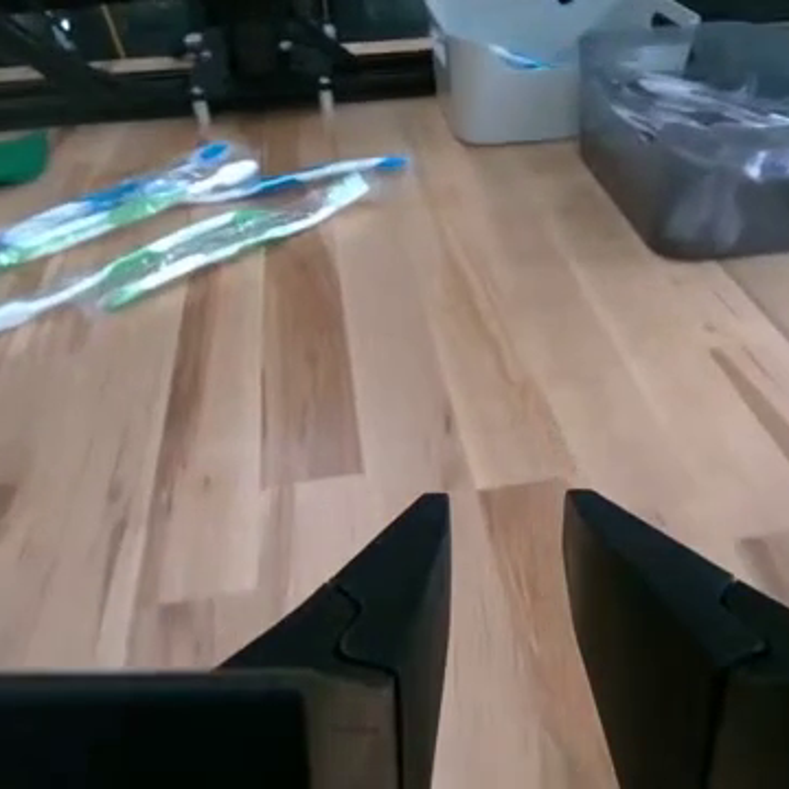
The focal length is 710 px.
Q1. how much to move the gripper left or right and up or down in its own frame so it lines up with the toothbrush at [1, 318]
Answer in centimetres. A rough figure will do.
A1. To center the toothbrush at [1, 318] on the tool axis, the gripper moves 25 centimetres to the left and 4 centimetres down.

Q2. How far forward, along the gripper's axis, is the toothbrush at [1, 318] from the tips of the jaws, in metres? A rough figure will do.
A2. Looks like 0.27 metres.

